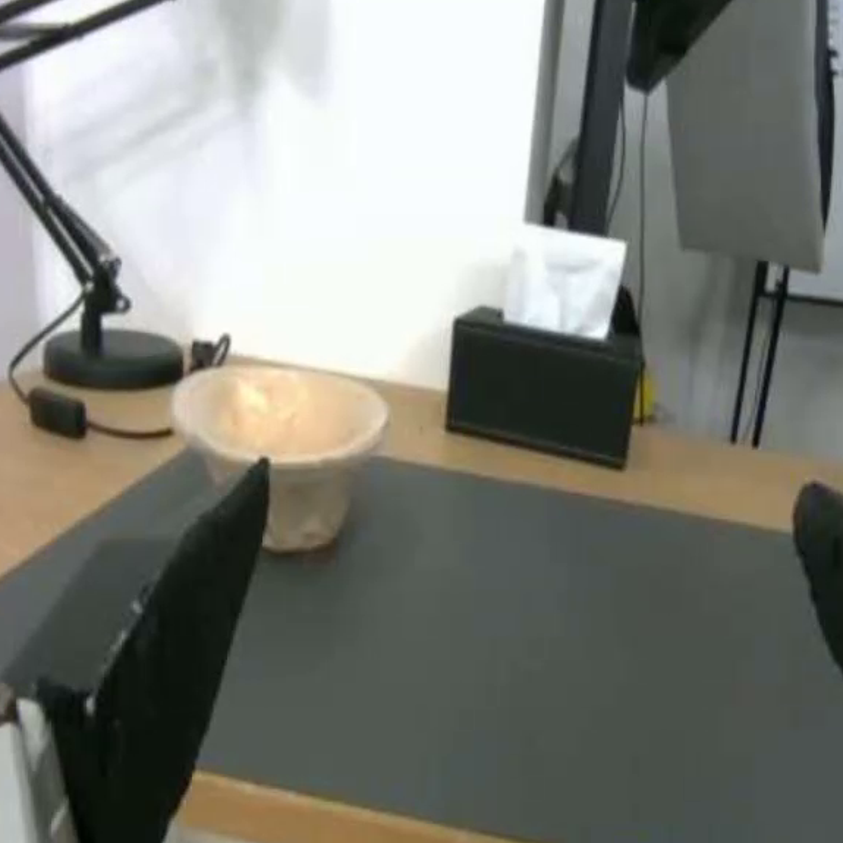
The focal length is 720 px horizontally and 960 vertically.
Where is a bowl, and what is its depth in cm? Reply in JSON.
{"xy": [241, 414], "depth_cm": 57.7}
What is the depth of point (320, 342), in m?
0.960
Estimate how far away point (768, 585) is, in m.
0.560
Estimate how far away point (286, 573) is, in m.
0.479
